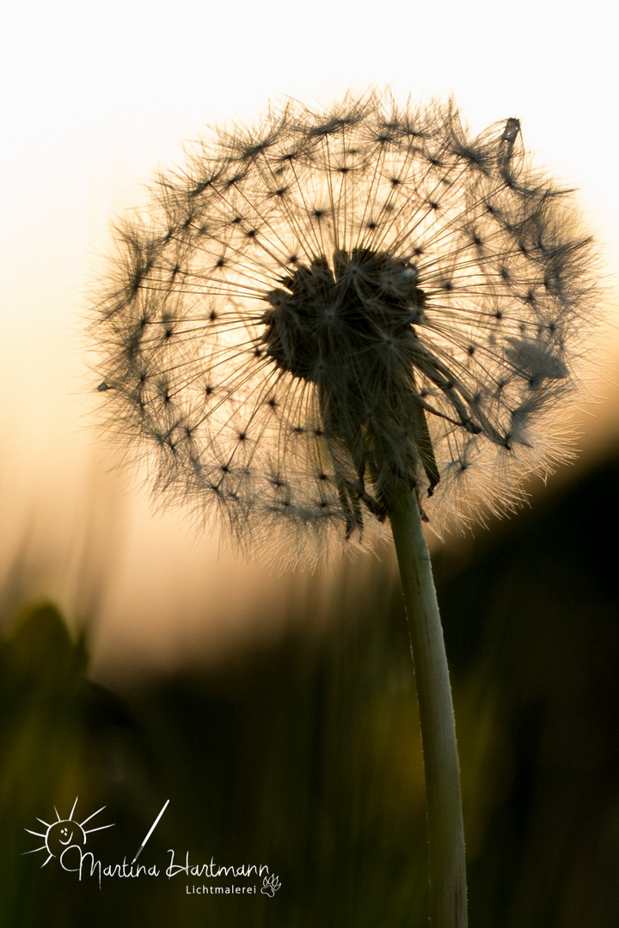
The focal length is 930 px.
Input: would the white dandelion puff located at (346, 325) be more than 2 cm across
Answer in JSON.
Output: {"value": true}
Input: is the seed head center over 2.6 cm wide
Answer in JSON.
Output: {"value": false}
